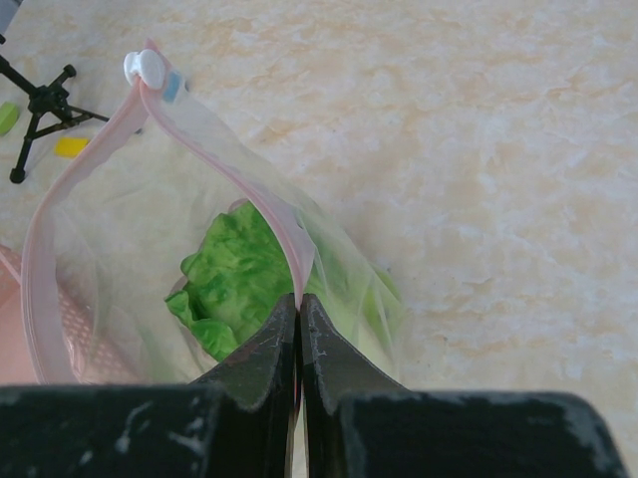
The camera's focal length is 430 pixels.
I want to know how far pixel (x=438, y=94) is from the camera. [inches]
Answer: ~19.3 in
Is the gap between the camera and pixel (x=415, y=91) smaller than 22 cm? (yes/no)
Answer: no
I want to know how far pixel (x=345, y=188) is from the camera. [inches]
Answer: ~18.6 in
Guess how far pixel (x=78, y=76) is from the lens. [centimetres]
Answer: ~64.5 cm
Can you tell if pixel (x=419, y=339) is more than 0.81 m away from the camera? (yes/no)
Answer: no
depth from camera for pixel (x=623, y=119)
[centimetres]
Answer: ~43.1 cm
